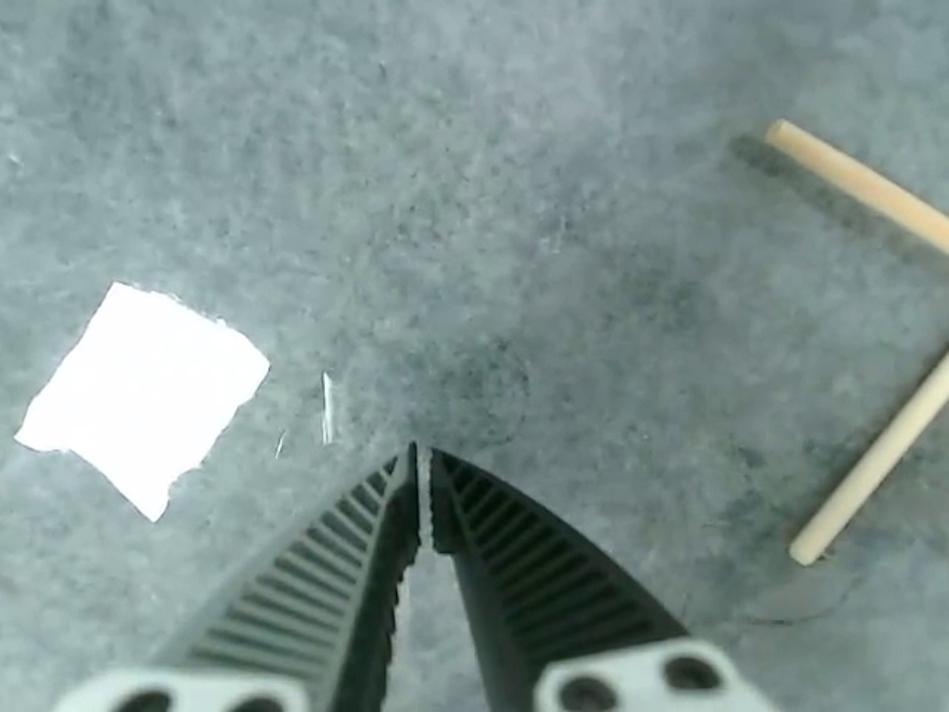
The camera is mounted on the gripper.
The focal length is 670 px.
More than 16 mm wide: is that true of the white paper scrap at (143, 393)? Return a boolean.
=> true
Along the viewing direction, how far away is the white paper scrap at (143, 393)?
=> I'd estimate 13.5 cm.
